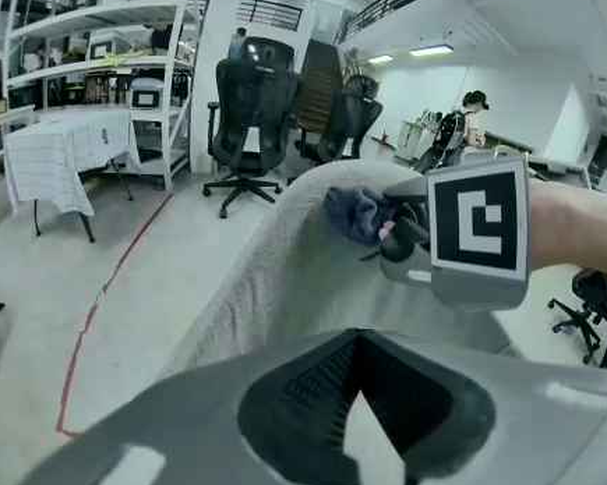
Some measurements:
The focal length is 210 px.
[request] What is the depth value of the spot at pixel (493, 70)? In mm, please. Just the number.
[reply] 1732
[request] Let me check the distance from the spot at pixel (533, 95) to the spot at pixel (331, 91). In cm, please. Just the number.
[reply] 407.0
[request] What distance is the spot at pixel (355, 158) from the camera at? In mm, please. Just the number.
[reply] 1800
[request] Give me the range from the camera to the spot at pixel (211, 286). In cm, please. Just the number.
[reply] 104.1
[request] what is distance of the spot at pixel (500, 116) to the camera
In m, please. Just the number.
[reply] 1.806
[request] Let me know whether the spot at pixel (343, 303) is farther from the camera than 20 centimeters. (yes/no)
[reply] Yes
